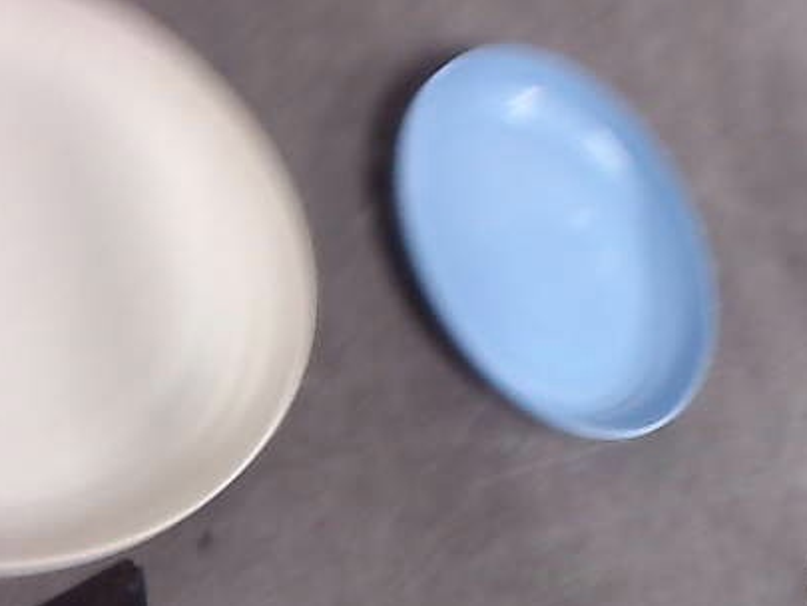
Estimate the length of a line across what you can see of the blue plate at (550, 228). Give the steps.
True size ≈ 19.6 cm
Opposite edges: (462, 57), (648, 430)
Size in pixels = sqrt((648 - 462)^2 + (430 - 57)^2) = 417 px
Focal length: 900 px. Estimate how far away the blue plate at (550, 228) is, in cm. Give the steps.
Depth = focal length * true size / size in pixels = 900 * 19.6 / 417 = 42.3 cm
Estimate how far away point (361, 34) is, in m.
0.426
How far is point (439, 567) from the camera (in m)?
0.366
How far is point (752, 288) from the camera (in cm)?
57.2
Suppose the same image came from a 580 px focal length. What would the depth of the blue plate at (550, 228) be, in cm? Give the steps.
Depth = focal length * true size / size in pixels = 580 * 19.6 / 417 = 27.3 cm
